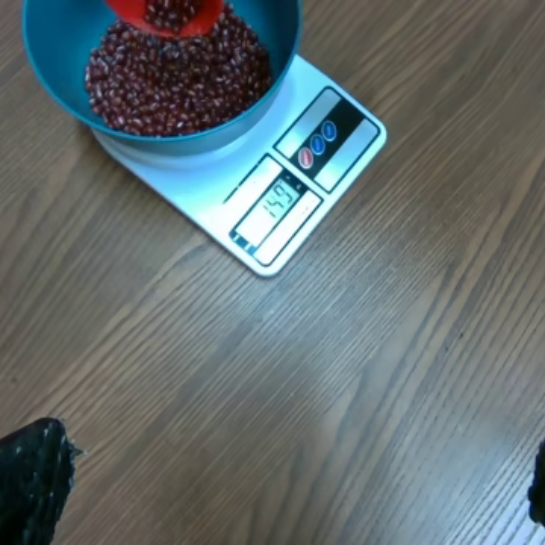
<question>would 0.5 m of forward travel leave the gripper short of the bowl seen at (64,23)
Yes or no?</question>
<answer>no</answer>
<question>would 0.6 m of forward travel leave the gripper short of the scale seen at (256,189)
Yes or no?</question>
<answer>no</answer>
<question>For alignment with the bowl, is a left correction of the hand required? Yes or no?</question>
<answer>yes</answer>
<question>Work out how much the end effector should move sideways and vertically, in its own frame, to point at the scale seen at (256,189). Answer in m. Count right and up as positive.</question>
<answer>-0.040, -0.032</answer>
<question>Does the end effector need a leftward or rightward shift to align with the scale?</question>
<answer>left</answer>
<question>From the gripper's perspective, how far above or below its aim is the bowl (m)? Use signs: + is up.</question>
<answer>0.079</answer>
